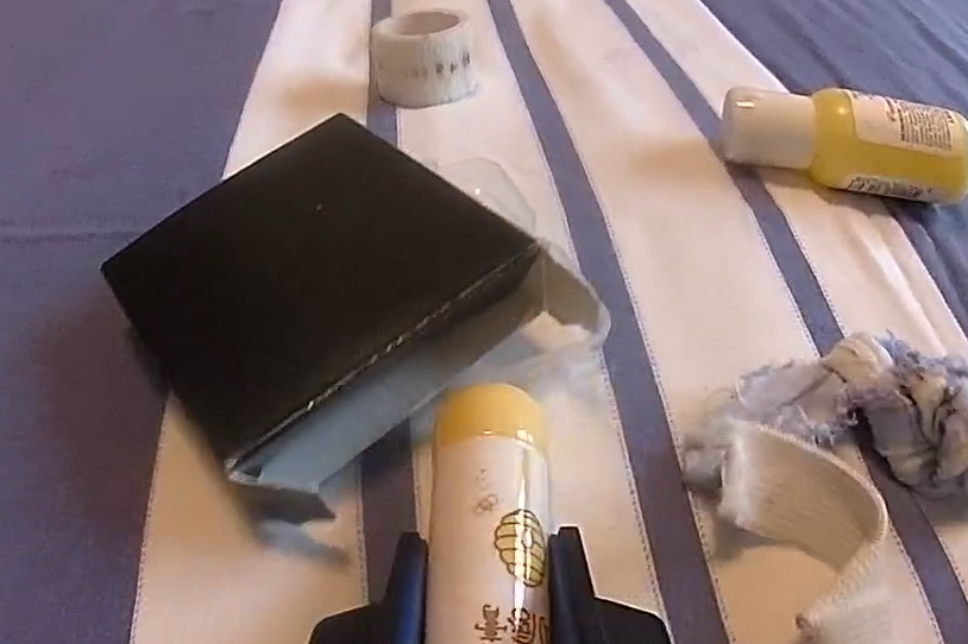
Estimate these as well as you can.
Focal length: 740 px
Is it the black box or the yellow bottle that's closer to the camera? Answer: black box
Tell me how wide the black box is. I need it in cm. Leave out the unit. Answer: 7.1
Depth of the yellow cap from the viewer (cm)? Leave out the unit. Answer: 12.7
